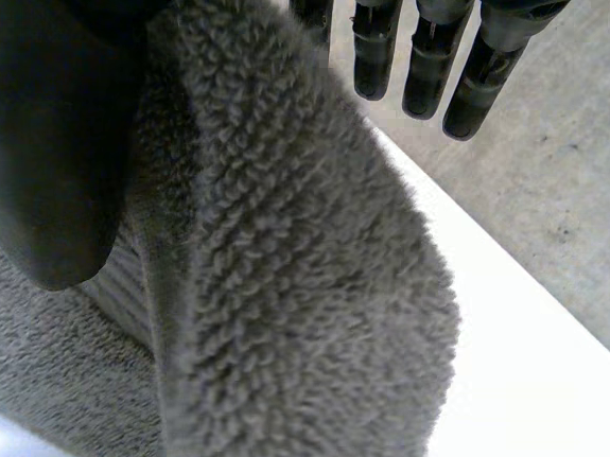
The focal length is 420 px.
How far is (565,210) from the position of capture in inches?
23.06

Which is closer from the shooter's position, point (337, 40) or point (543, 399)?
point (543, 399)

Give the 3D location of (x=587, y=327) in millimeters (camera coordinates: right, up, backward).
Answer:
(393, -137, -583)

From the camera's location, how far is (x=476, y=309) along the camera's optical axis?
45.9 cm

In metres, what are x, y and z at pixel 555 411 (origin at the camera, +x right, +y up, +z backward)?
(0.239, -0.175, -0.399)

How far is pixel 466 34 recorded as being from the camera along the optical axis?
2.097 ft

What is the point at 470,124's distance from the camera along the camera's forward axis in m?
0.166

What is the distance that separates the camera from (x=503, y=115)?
24.48 inches

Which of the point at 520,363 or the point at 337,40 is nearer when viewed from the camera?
the point at 520,363

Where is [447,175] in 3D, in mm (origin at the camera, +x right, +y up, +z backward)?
(231, 86, -682)

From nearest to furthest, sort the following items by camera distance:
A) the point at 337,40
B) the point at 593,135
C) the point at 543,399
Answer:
the point at 543,399 < the point at 593,135 < the point at 337,40

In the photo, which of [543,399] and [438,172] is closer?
[543,399]

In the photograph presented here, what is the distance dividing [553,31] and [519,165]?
18.6 centimetres

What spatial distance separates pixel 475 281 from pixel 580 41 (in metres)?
0.356

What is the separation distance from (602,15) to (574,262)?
0.326 m

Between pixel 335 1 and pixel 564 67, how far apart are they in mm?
412

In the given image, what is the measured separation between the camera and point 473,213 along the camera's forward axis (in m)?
0.662

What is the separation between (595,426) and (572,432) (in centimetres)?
4.6

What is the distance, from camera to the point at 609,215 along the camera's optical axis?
55.7 cm

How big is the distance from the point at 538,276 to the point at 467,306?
0.772 ft

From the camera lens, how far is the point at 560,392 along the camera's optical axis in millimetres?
429

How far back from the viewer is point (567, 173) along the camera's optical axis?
22.88 inches

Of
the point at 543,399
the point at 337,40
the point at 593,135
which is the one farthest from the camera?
the point at 337,40
